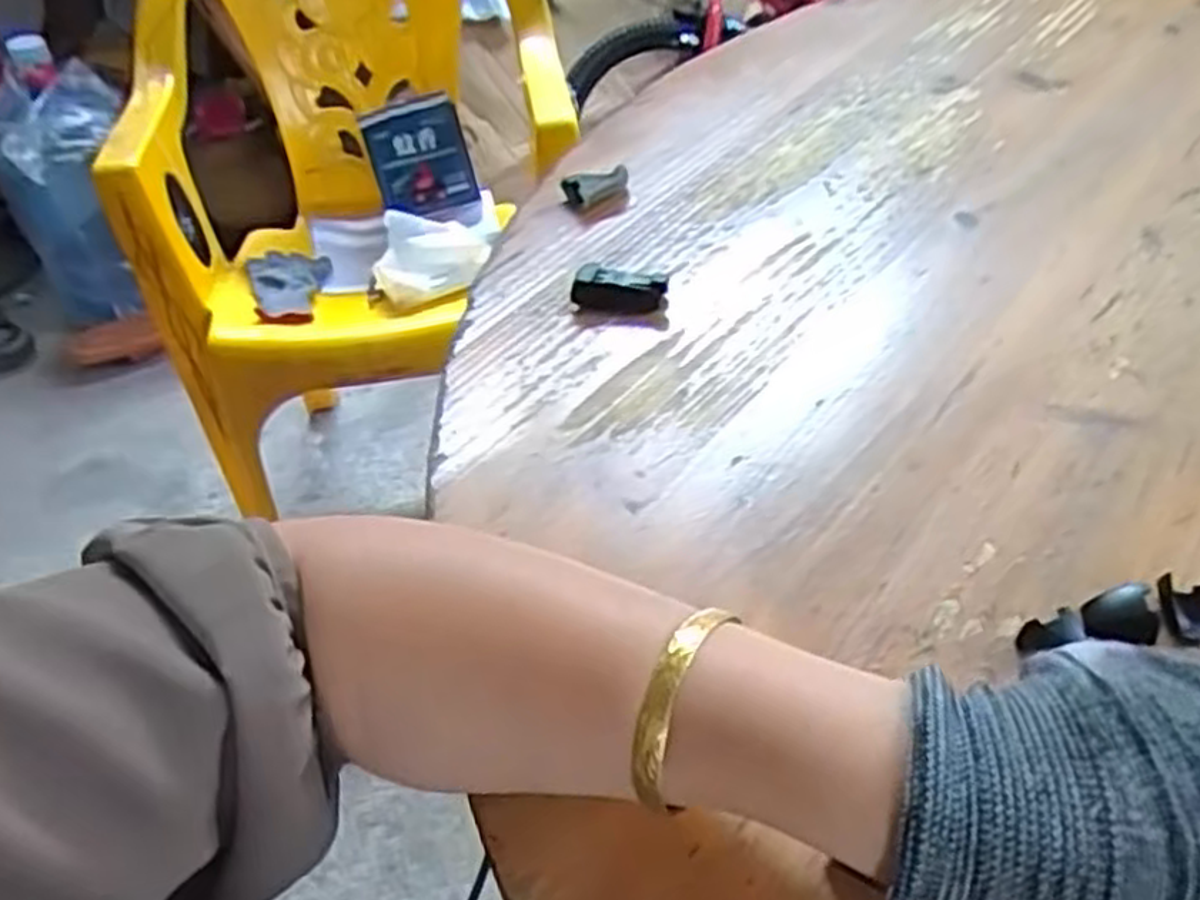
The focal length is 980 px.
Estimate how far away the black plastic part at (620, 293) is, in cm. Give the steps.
Edges: (571, 285), (666, 297)
True size ~ 4.6 cm
Size in pixels = sqrt((666 - 571)**2 + (297 - 285)**2) = 96 px
Distance from the camera = focal length * true size / size in pixels = 980 * 4.6 / 96 = 47.0 cm
